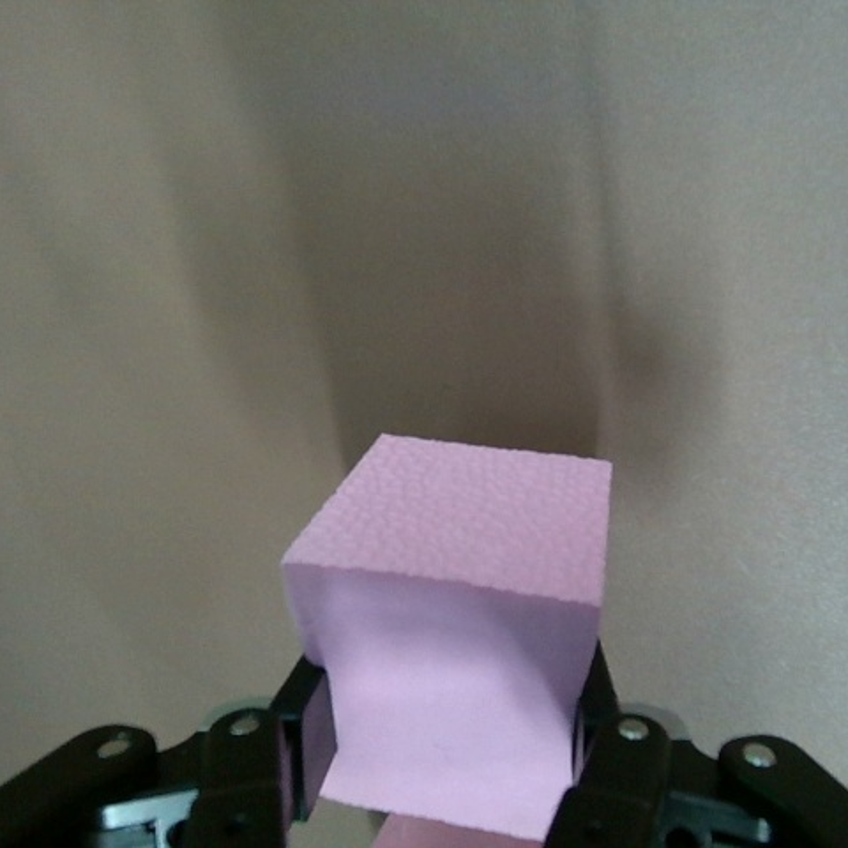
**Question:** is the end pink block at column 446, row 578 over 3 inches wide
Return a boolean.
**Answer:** false

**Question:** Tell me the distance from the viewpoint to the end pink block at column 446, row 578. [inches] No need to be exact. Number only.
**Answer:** 5

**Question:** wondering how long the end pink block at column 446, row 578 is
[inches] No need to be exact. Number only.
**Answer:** 3

